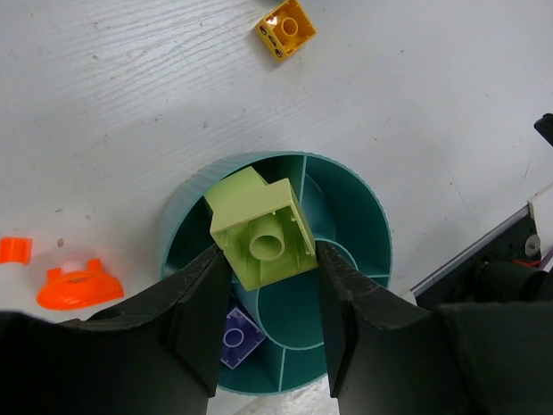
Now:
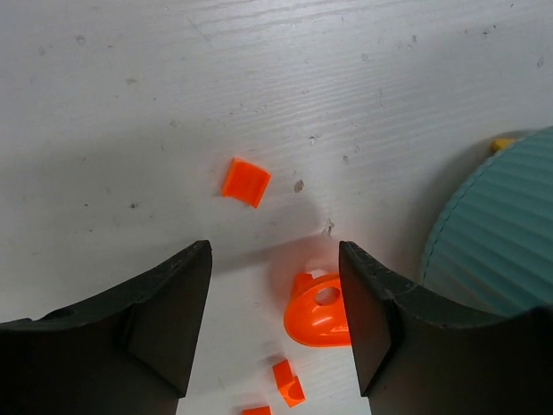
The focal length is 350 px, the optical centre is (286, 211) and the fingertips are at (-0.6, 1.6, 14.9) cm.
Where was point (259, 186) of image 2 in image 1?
[26, 249]
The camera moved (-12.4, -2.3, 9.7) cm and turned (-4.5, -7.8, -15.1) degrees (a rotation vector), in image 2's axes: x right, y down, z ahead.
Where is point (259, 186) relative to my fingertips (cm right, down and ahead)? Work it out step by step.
In image 1: (26, 249)
Lens distortion: small
With the camera's turn undone = (26, 249) rotated by (4.5, 7.8, 15.1) degrees = (95, 162)
Parallax in x = 95 - 259 = -164 px
Pixels from centre = 95 - 286 = -191 px
Depth = (focal length × move right - pixels from centre × move ahead) / parallax = (350 × (-12.4) - (-191) × 9.7) / (-164) = (-4340 - (-1852.7)) / (-164) = -2487.3 / (-164) = 15.2 cm
Right of the camera = (x - centre x) × depth / focal length = (259 - 286) × 15.2 / 350 = -1.2 cm
Down from the camera = (y - centre y) × depth / focal length = (186 - 211) × 15.2 / 350 = -1.1 cm
From the fingertips = (right, down, depth) - fingertips = (-1.2, -1.1, 15.2) - (-0.6, 1.6, 14.9) = (-0.6, -2.7, 0.3) cm
Between the fingers? no
